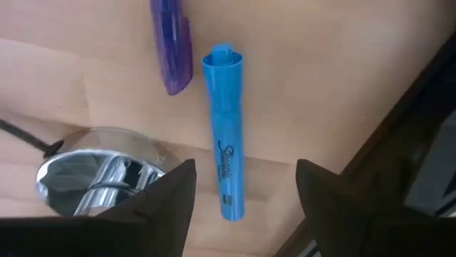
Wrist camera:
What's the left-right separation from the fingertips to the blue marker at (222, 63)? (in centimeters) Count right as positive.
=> -1.2
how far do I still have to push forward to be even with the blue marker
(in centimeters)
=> 0.7
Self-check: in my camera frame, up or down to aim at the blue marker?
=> up
